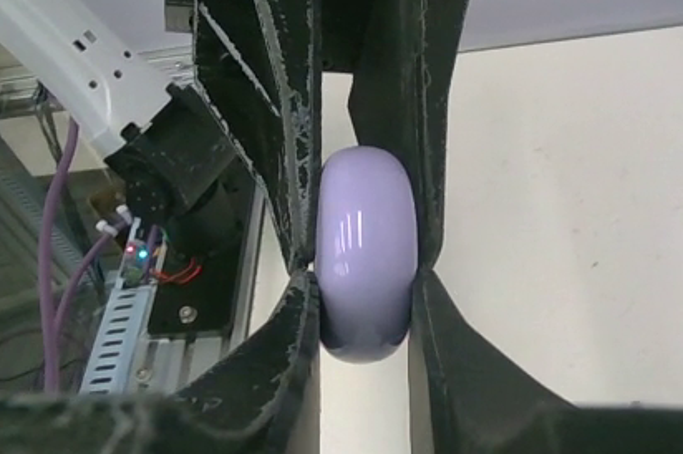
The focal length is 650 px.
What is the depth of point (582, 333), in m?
0.460
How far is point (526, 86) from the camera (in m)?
0.644
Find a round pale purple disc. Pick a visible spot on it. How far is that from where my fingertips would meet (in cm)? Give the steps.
Where the fingertips would meet: at (370, 283), depth ≈ 14.9 cm
Round pale purple disc: at (365, 226), depth ≈ 12.9 cm
Ahead = object depth − fingertip depth = 12.9 − 14.9 = -2.0 cm
Right of the fingertips ≈ -0.1 cm
Down from the fingertips ≈ -1.4 cm
Distance = √(ahead² + right² + down²) = √((-2.0)² + (-0.1)² + (-1.4)²) = 2.4 cm
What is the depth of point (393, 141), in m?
0.157
